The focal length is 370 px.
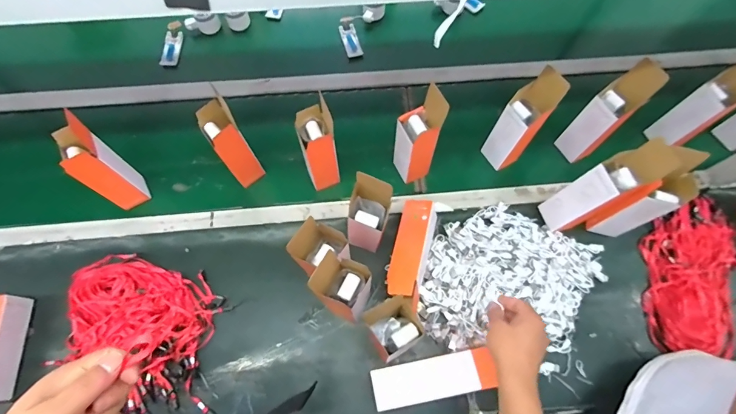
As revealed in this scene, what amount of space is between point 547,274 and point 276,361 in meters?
0.541

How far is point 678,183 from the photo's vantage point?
63.8cm

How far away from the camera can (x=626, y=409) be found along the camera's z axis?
60.3 centimetres

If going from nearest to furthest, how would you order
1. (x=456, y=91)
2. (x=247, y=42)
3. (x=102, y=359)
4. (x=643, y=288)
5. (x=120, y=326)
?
(x=102, y=359), (x=120, y=326), (x=643, y=288), (x=456, y=91), (x=247, y=42)

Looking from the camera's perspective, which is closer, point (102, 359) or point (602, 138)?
point (102, 359)

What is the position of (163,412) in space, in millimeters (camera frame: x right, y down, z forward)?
(-364, 365, 659)

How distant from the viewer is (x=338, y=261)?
1.939ft

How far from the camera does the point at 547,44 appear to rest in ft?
3.970

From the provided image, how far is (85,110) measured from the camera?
0.911 metres

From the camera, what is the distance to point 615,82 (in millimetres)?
722

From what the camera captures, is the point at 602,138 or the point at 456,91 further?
the point at 456,91

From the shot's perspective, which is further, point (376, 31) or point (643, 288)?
point (376, 31)

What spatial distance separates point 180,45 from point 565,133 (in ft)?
3.291

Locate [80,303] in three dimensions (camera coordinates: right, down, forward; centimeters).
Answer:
(-55.3, 18.5, 71.1)

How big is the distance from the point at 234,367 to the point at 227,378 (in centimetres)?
2.2

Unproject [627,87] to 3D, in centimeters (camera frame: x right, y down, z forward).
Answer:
(49.3, -22.7, 70.4)

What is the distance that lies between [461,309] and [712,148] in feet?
2.475

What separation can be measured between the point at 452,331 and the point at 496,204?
0.949 feet

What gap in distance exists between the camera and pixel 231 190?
869 mm

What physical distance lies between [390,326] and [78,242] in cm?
68.2

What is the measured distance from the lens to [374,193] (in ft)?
1.989

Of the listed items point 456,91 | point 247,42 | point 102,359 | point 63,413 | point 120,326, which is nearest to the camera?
point 63,413

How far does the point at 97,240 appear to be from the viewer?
784 mm
